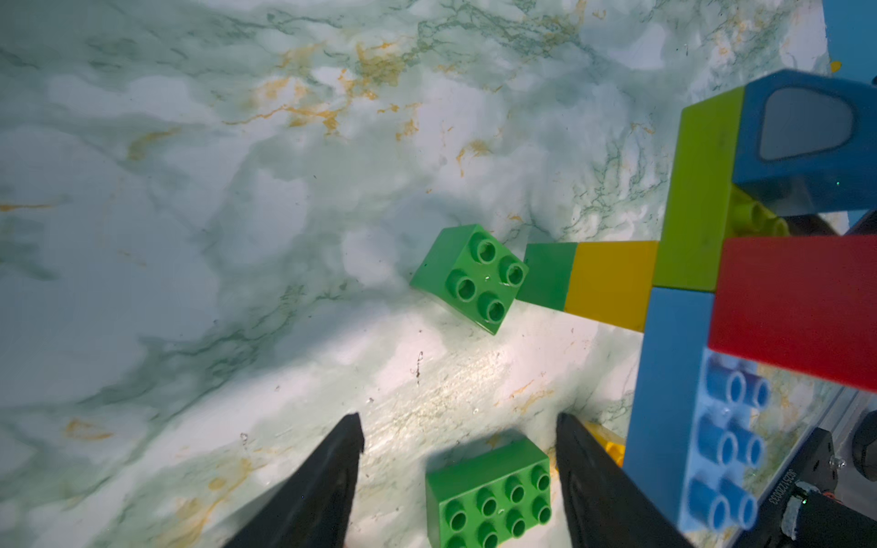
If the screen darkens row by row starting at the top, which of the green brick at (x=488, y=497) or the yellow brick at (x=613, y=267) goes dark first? the yellow brick
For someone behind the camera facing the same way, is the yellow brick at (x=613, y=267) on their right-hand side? yes
